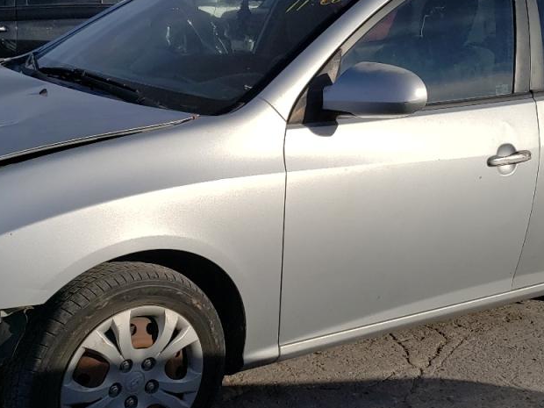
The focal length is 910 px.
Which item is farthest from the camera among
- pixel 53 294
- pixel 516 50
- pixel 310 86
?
pixel 516 50

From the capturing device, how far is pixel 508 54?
12.5ft

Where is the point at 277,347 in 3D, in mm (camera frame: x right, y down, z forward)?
(20, 516, 3270)

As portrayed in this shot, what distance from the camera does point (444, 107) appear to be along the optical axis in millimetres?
3551

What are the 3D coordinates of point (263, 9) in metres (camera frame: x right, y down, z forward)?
(-0.03, -0.79, 3.68)

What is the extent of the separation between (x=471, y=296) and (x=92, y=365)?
1.69m

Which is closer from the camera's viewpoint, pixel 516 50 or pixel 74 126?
pixel 74 126

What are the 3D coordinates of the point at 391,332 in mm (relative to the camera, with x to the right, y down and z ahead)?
(509, 546, 3876)

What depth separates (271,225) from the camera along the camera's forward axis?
3.07 m

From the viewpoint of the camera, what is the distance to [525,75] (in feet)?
12.5

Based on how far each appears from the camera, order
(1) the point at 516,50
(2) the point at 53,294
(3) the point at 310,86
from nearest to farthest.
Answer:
(2) the point at 53,294 → (3) the point at 310,86 → (1) the point at 516,50

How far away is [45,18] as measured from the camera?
24.4 feet

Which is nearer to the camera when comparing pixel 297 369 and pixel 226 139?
pixel 226 139

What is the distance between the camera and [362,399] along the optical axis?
367cm

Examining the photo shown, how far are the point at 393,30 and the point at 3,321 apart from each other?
1807 mm

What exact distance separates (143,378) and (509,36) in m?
2.11

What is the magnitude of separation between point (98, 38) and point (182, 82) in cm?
81

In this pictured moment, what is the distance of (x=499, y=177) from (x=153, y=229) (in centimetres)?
152

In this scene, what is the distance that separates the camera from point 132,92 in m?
3.38

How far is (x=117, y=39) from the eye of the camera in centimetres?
392

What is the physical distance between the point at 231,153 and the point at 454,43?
1.21 meters

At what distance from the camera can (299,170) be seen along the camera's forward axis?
3.11 metres

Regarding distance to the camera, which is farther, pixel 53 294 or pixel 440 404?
pixel 440 404
